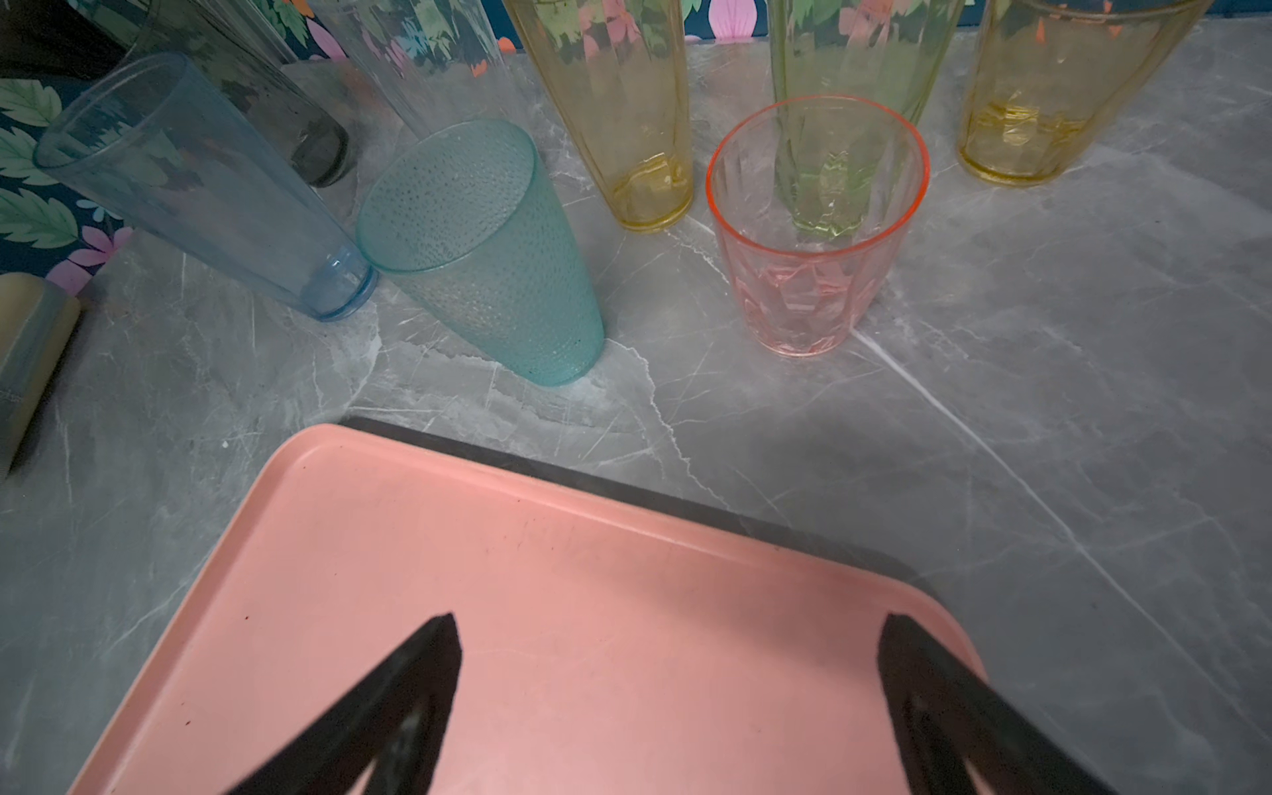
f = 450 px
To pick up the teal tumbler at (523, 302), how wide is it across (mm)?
69mm
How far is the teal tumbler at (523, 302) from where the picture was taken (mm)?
192mm
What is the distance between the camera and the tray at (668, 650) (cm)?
19.5cm
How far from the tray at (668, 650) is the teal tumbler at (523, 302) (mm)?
155mm
